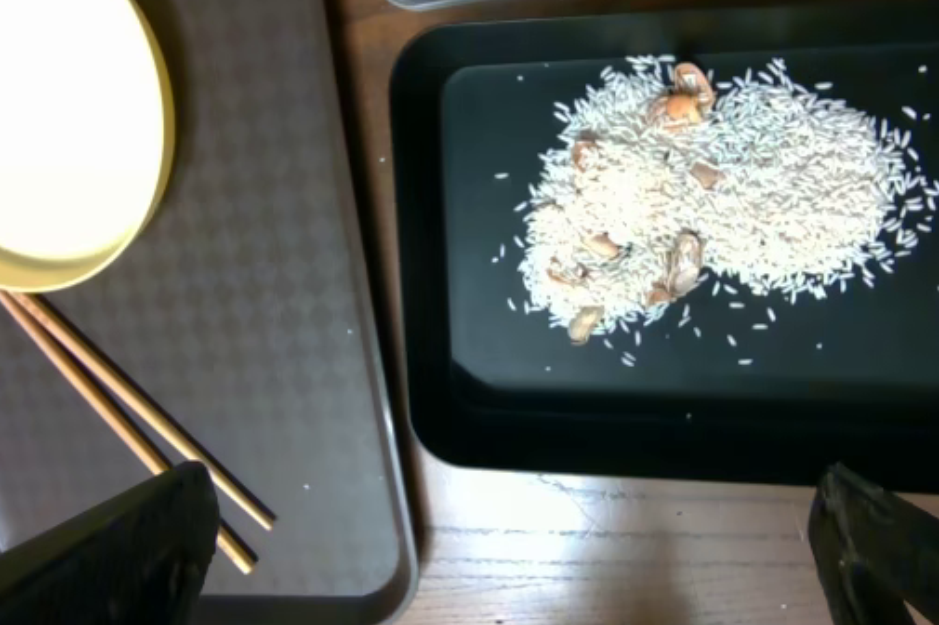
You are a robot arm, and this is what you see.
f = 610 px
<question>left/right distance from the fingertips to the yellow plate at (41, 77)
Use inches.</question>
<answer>About 9.3 in to the left, I think.</answer>
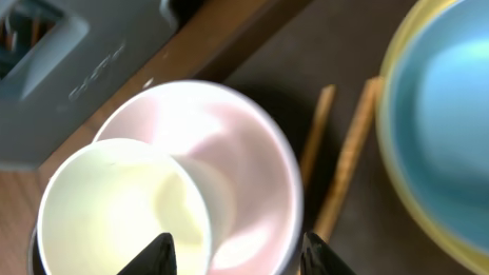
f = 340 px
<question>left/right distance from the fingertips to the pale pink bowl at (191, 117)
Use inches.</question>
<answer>About 1.0 in to the left, I think.</answer>
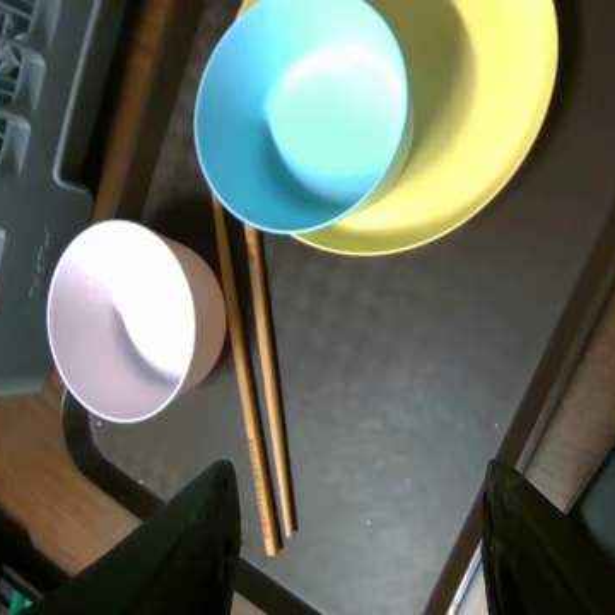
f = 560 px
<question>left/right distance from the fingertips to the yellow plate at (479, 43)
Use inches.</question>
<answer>About 2.4 in to the right, I think.</answer>
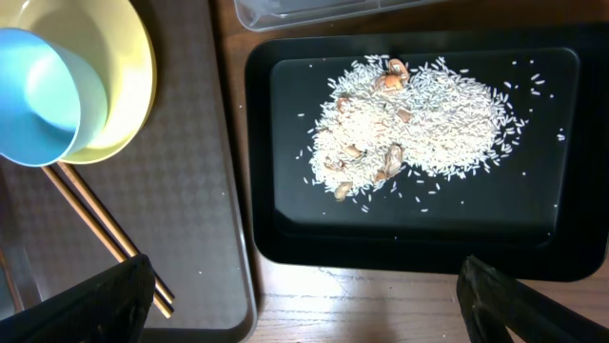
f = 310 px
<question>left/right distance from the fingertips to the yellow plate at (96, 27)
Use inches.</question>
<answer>About 7.8 in to the left, I think.</answer>
